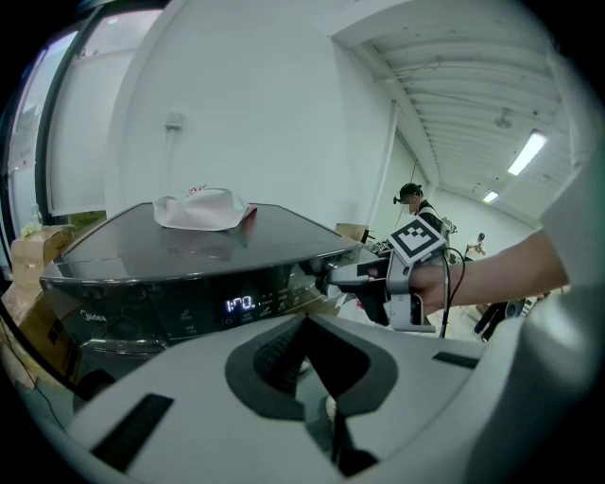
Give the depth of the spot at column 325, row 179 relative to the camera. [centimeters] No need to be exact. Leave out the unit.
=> 110
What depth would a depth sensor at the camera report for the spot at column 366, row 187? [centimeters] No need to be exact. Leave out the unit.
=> 144
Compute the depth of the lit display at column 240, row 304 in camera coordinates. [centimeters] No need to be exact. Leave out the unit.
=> 17
